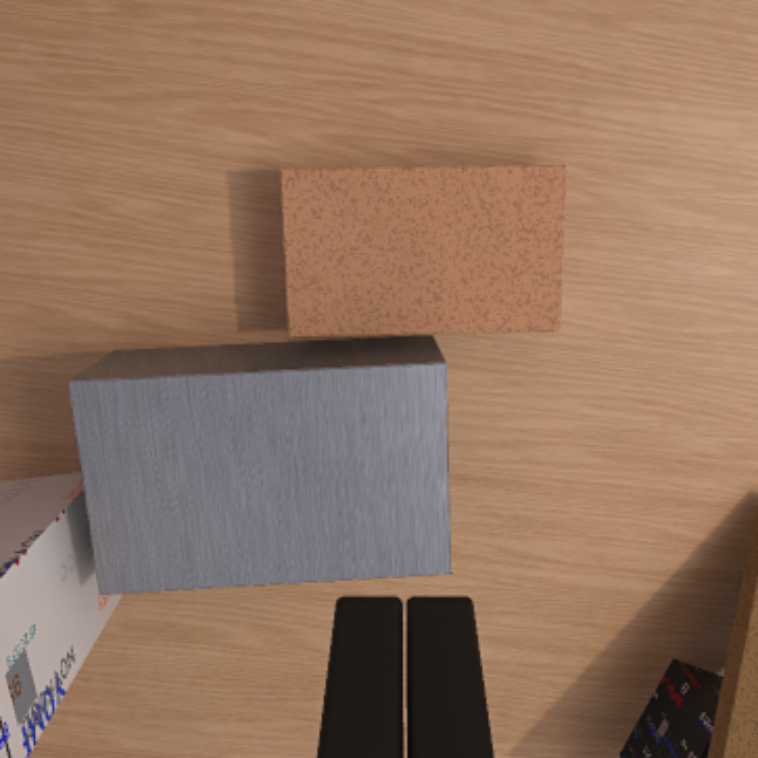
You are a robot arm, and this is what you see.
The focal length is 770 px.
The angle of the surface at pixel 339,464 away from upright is 90°.
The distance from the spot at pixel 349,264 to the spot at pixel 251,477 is 4 inches.
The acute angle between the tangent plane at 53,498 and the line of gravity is 0°.
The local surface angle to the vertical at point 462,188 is 90°.
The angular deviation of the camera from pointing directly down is 14°.
